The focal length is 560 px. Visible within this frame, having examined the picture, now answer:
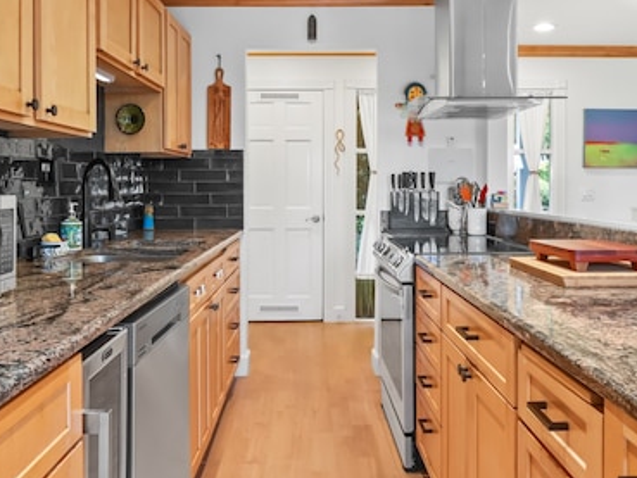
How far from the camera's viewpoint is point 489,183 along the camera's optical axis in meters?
3.63

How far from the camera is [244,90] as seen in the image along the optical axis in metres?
3.63

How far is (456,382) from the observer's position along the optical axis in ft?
5.97

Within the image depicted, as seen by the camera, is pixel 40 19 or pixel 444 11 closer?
pixel 40 19

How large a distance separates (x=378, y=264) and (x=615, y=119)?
3.56 meters

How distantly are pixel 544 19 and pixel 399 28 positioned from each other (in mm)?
1570

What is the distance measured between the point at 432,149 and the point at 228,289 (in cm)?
160

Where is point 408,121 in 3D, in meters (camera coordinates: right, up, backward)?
(0.58, 0.76, -3.54)

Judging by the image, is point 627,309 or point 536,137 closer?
point 627,309

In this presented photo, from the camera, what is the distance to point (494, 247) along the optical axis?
2716mm

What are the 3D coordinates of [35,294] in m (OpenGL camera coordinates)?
(-0.76, -0.14, -1.50)

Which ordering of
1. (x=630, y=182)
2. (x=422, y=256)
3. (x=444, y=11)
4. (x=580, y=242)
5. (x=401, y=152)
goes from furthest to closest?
(x=630, y=182)
(x=401, y=152)
(x=444, y=11)
(x=422, y=256)
(x=580, y=242)

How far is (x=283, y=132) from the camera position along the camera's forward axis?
4.79 m

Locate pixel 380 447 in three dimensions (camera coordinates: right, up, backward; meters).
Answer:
(0.28, -0.95, -2.67)

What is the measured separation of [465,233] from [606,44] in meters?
3.14

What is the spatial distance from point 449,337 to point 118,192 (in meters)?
1.96

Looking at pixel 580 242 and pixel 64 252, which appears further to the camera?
pixel 64 252

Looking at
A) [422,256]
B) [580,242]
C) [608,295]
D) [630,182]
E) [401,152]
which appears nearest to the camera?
[608,295]

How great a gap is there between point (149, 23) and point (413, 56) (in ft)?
5.55

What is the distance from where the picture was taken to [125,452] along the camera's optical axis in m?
1.43

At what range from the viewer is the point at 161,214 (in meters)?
3.71

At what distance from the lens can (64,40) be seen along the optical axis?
1805 millimetres

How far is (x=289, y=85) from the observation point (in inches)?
186
